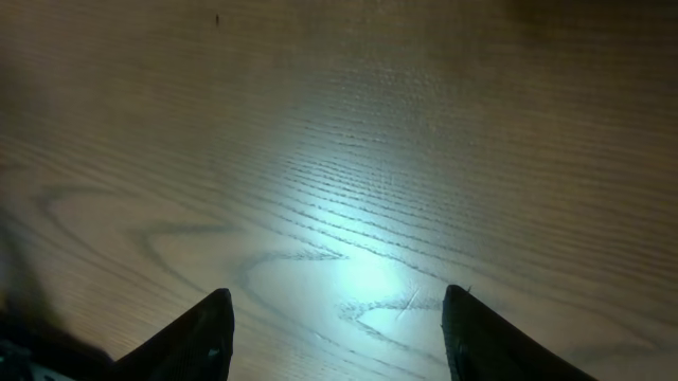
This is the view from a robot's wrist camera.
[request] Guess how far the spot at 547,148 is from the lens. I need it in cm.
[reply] 18.8 cm.
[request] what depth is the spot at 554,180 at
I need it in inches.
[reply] 7.5 in.
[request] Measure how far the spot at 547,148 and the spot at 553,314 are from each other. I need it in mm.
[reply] 106 mm.
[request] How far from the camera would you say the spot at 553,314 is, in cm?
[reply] 21.3 cm.
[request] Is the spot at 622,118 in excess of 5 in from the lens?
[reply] Yes.
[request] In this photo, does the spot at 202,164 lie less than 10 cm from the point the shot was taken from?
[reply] No.
